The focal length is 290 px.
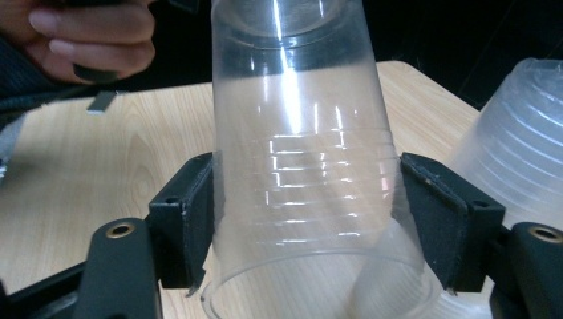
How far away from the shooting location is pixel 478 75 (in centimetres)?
120.8

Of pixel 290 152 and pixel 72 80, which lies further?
pixel 72 80

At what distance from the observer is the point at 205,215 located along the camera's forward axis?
0.273 feet

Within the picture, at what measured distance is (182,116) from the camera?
0.37 meters

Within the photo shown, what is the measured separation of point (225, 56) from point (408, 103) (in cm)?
40.7

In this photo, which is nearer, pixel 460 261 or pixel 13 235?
pixel 460 261

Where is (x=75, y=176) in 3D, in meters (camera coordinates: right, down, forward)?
(-0.205, 0.017, 0.285)

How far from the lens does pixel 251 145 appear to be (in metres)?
0.09

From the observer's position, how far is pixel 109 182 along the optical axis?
11.11 inches

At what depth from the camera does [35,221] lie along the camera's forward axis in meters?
0.24

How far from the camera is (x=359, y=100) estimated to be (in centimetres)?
9.1

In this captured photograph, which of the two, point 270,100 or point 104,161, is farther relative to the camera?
point 104,161

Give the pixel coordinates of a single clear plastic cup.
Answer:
[312,165]

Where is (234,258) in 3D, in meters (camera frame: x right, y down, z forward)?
(-0.013, 0.027, 0.079)

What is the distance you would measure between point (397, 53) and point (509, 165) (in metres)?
1.42

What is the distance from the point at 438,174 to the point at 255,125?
2.22 inches

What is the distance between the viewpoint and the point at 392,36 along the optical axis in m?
1.27

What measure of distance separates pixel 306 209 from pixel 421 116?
394 mm
